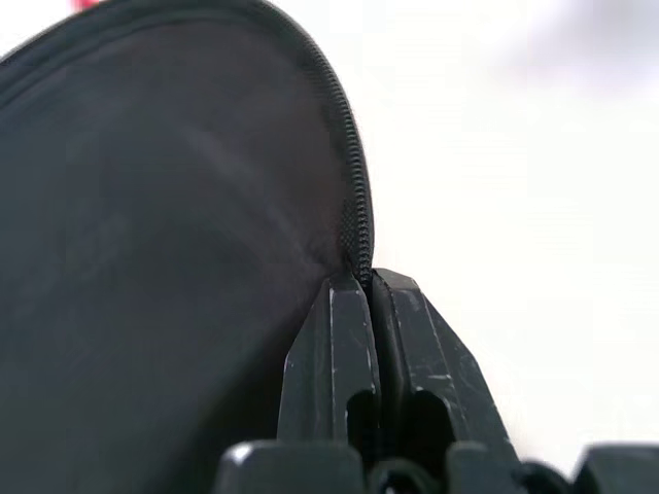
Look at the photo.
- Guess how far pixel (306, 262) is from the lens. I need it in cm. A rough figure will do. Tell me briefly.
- The camera is 11 cm from pixel (306, 262).
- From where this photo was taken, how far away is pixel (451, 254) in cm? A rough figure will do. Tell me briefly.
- The camera is 16 cm from pixel (451, 254).
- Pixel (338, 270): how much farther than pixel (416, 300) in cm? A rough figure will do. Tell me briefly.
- About 2 cm.
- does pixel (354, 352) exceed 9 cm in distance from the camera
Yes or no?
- No
